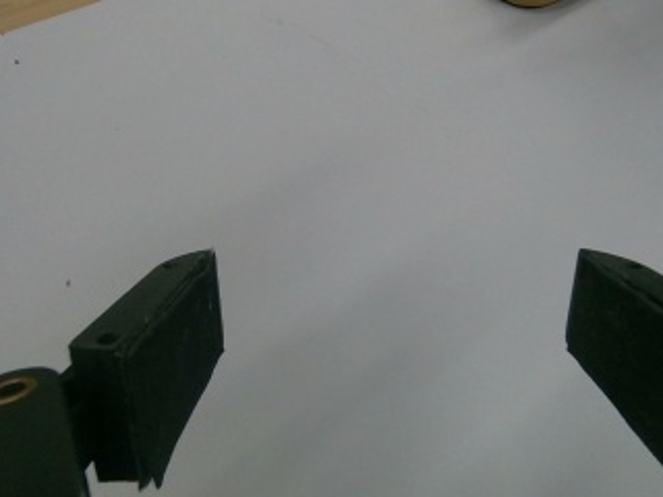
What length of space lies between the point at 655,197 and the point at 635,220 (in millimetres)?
20

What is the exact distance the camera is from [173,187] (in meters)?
0.227

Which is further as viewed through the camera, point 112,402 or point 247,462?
point 247,462

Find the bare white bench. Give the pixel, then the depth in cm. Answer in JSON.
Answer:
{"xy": [376, 156], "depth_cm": 23.3}

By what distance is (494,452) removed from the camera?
15.6cm

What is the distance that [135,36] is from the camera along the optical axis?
29.8 centimetres

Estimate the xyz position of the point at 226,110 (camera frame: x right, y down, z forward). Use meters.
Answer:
(-0.059, -0.078, 0.256)

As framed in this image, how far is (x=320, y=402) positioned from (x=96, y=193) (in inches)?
6.01

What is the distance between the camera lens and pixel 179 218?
217 mm

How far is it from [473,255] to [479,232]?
1.3cm

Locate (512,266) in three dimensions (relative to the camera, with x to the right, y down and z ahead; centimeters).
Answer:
(8.0, 0.8, 19.5)

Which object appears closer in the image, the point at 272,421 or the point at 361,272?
the point at 272,421

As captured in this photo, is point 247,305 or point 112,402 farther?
point 247,305

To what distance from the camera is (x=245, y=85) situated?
0.875ft

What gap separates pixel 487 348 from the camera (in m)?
0.176

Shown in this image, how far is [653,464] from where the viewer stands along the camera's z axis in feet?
0.496

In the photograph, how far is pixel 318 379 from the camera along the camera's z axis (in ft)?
0.565

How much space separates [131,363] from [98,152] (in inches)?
8.33
